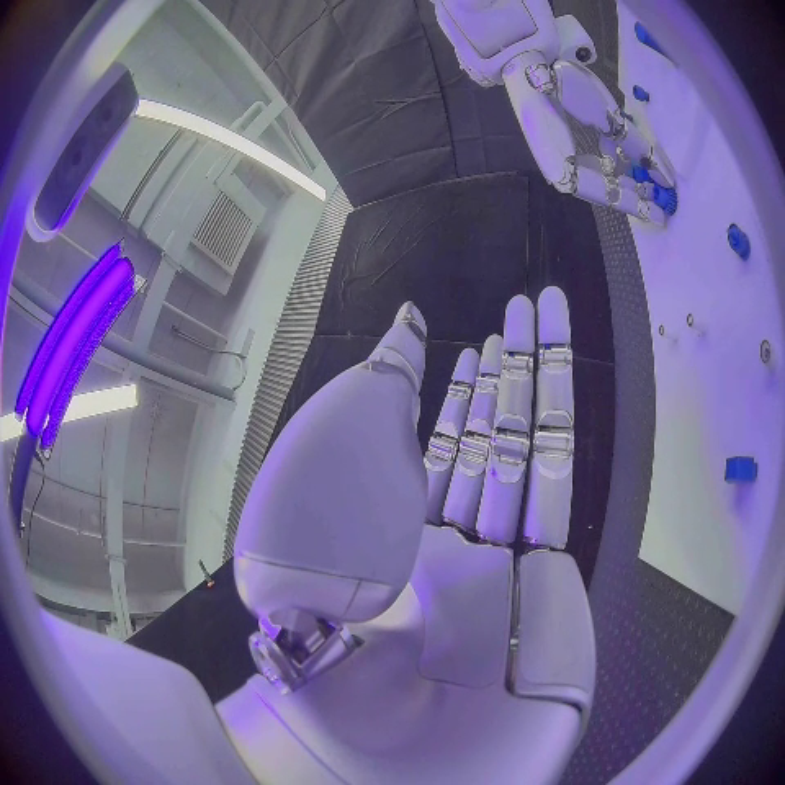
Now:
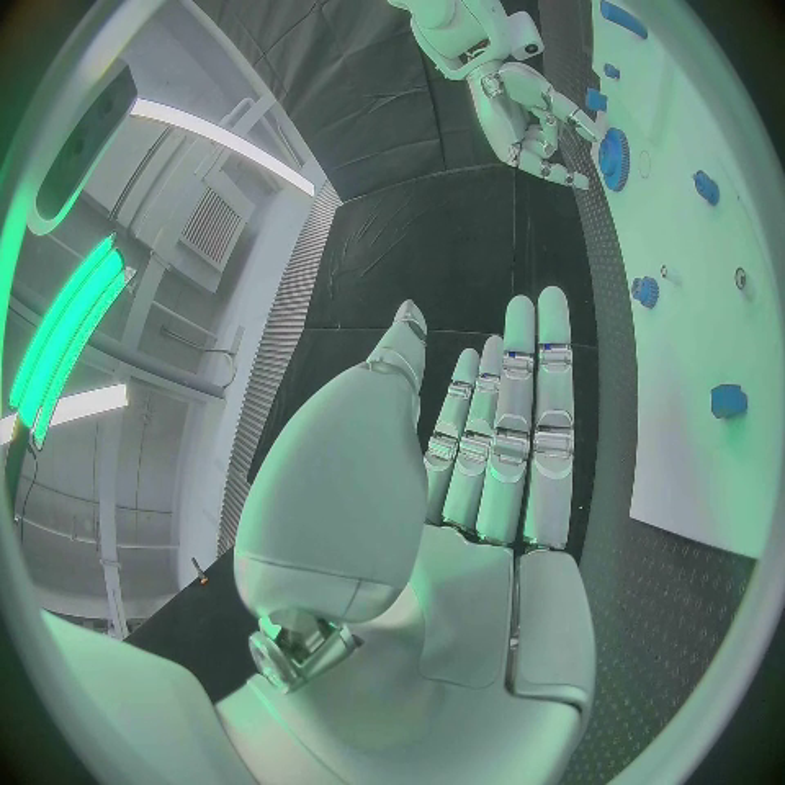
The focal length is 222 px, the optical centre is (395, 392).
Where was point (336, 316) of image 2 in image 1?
[346, 323]
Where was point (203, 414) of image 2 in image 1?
[212, 415]
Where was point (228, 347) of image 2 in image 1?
[238, 350]
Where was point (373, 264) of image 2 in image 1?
[384, 272]
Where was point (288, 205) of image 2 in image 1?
[300, 209]
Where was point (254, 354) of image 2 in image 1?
[264, 357]
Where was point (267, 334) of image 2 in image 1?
[277, 338]
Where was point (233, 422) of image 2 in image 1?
[242, 425]
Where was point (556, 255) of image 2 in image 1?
[570, 268]
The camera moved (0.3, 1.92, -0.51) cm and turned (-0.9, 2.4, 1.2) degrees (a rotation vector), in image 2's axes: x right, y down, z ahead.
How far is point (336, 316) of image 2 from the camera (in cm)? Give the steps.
In image 1: (346, 323)
Lens distortion: too large to triangulate
Depth: about 103.9 cm
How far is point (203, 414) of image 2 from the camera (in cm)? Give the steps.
In image 1: (212, 415)
Lens distortion: too large to triangulate
Depth: about 154.1 cm
